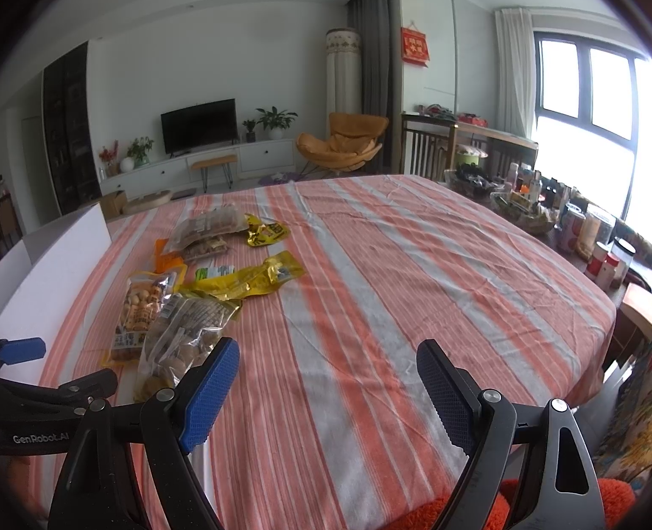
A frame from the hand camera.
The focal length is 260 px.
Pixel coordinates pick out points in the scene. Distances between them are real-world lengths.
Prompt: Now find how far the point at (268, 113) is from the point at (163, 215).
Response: Approximately 102.2 inches.

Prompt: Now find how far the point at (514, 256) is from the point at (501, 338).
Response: Approximately 7.6 inches.

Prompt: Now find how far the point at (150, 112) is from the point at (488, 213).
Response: Approximately 127.4 inches.

